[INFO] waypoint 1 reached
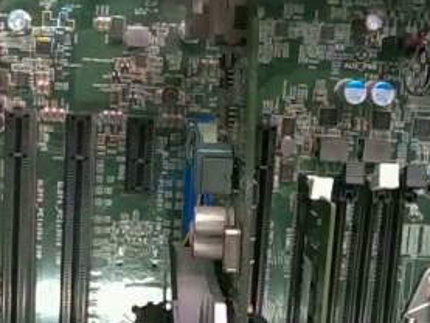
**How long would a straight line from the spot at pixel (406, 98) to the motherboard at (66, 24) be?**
12.1 centimeters.

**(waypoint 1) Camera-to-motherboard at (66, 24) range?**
20.4 centimeters.

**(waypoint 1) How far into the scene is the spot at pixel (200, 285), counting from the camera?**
14.3 centimeters.

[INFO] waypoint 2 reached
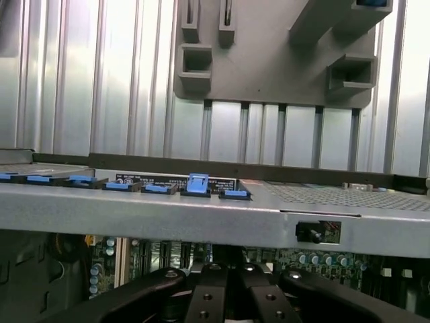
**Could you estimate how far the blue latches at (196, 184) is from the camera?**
14.9 centimeters.

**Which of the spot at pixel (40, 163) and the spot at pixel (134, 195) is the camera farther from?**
The spot at pixel (40, 163).

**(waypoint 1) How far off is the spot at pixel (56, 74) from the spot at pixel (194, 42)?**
4.8 centimeters.

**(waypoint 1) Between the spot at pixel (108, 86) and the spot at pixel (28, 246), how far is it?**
6.3 centimeters.

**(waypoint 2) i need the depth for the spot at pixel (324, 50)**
27.6 centimeters.

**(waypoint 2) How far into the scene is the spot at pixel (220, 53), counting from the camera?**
27.5 centimeters.

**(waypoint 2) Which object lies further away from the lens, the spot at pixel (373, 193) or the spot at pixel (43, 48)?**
The spot at pixel (43, 48).

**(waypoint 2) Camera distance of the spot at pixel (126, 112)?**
28.2 centimeters.

